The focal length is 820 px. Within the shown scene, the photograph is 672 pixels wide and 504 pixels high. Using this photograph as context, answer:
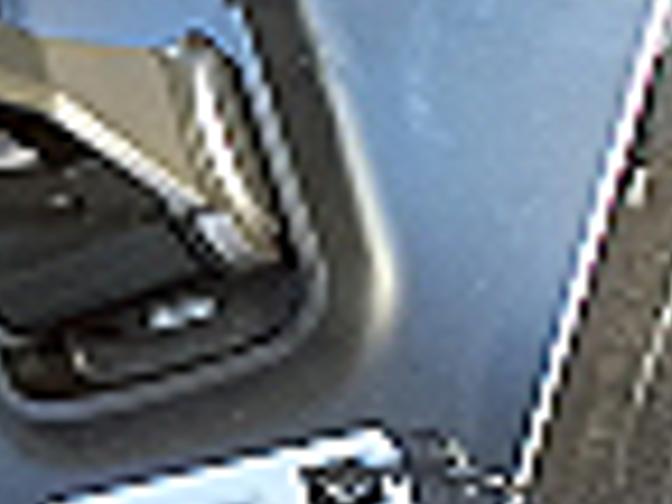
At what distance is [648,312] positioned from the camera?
0.669 m

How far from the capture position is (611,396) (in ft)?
2.210

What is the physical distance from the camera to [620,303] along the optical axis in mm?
676

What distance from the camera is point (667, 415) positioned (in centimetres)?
66.2

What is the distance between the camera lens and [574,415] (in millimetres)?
684

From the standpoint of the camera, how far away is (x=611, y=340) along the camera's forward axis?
2.217ft
